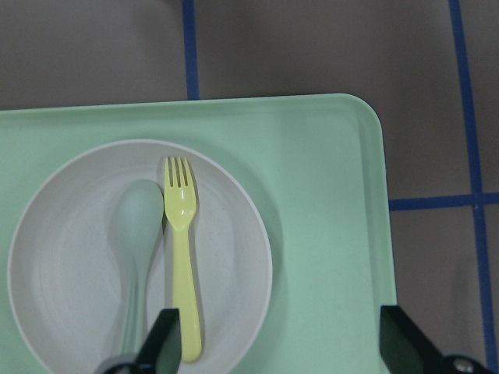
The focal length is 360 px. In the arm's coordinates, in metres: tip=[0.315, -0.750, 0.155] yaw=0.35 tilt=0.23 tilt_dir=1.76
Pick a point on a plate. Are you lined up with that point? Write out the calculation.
Plate: at (235, 258)
Where the gripper would land: (262, 281)
Offset right in the picture ~ -0.021 m
Offset up in the picture ~ 0.017 m
Picture right, in the arm's axes = (cos(yaw), sin(yaw)) = (cos(0.35), sin(0.35)) = (0.939, 0.343)
Picture up, in the arm's axes = (-sin(yaw), cos(yaw)) = (-0.343, 0.939)
Move = offset right * picture right + offset up * picture up = -0.021 * (0.939, 0.343) + 0.017 * (-0.343, 0.939) = (-0.026, 0.009) m
Goal = tip + move = (0.315, -0.750) + (-0.026, 0.009) = (0.289, -0.741) m
Length of the move = sqrt((-0.026)**2 + 0.009**2) = 0.028 m
Lined up (within 0.02 m)? 0.028 >= 0.02, so no
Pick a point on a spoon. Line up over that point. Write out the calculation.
Spoon: at (136, 234)
Where the gripper would land: (262, 281)
Offset right in the picture ~ -0.097 m
Offset up in the picture ~ 0.038 m
Picture right, in the arm's axes = (cos(yaw), sin(yaw)) = (cos(0.35), sin(0.35)) = (0.939, 0.343)
Picture up, in the arm's axes = (-sin(yaw), cos(yaw)) = (-0.343, 0.939)
Move = offset right * picture right + offset up * picture up = -0.097 * (0.939, 0.343) + 0.038 * (-0.343, 0.939) = (-0.104, 0.002) m
Goal = tip + move = (0.315, -0.750) + (-0.104, 0.002) = (0.211, -0.748) m
Length of the move = sqrt((-0.104)**2 + 0.002**2) = 0.104 m
Lined up already (within 0.02 m)? 0.104 >= 0.02, so no
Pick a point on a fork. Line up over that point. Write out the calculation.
Fork: at (185, 273)
Where the gripper would land: (262, 281)
Offset right in the picture ~ -0.061 m
Offset up in the picture ~ 0.007 m
Picture right, in the arm's axes = (cos(yaw), sin(yaw)) = (cos(0.35), sin(0.35)) = (0.939, 0.343)
Picture up, in the arm's axes = (-sin(yaw), cos(yaw)) = (-0.343, 0.939)
Move = offset right * picture right + offset up * picture up = -0.061 * (0.939, 0.343) + 0.007 * (-0.343, 0.939) = (-0.060, -0.014) m
Goal = tip + move = (0.315, -0.750) + (-0.060, -0.014) = (0.255, -0.764) m
Length of the move = sqrt((-0.060)**2 + (-0.014)**2) = 0.062 m
Lined up already (within 0.02 m)? 0.062 >= 0.02, so no
